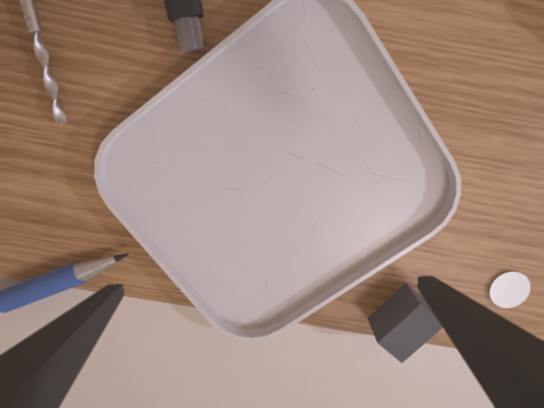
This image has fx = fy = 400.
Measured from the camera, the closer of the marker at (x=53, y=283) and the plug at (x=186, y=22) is the plug.
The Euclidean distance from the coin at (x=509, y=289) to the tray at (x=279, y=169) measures 16.1 cm.
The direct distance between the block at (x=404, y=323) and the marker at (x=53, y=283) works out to 20.4 cm.
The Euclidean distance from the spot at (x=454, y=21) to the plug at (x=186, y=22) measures 13.8 cm.
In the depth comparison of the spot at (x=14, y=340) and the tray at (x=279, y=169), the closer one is the tray at (x=279, y=169).
